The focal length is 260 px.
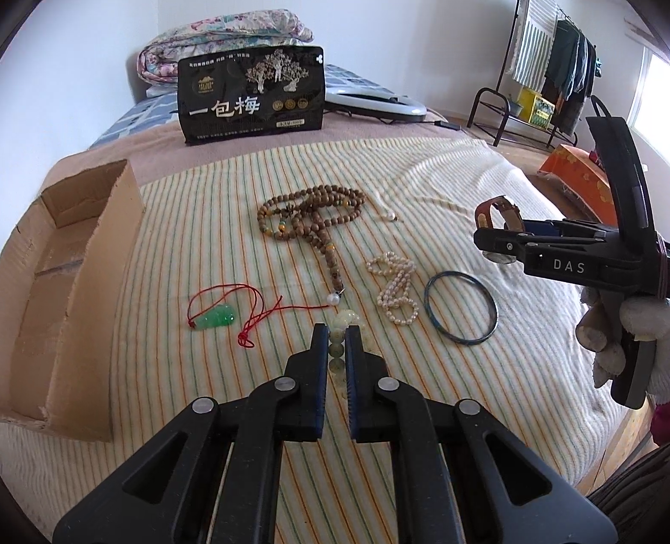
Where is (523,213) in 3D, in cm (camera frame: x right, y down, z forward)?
(27.1, -8.3, 30.1)

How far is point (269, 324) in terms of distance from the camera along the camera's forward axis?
6.70 inches

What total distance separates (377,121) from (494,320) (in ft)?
1.413

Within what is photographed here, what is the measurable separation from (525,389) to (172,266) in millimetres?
300

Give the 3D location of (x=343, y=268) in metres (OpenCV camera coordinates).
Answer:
(0.007, -0.003, 0.208)

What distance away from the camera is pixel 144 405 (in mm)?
121

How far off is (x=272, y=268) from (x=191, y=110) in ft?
1.022

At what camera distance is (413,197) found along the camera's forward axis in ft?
0.910

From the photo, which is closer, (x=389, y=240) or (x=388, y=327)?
(x=388, y=327)

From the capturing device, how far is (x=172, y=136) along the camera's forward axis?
369 mm

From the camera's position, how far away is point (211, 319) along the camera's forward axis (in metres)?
0.167

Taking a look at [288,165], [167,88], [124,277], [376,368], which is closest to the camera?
[376,368]

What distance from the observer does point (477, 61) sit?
135.0 cm

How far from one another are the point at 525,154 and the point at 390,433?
2.295 m

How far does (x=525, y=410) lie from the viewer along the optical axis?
137 mm

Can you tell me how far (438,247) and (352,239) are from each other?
3.23 inches

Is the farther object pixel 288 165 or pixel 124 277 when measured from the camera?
pixel 288 165

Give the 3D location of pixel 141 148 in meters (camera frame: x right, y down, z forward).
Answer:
(-0.351, -0.222, 0.343)

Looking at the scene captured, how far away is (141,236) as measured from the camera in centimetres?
21.0

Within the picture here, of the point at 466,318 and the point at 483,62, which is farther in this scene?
the point at 483,62

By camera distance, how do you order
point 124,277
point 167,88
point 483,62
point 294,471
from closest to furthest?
point 294,471 → point 124,277 → point 167,88 → point 483,62

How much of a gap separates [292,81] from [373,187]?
23.7 cm

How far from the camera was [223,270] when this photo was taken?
193mm
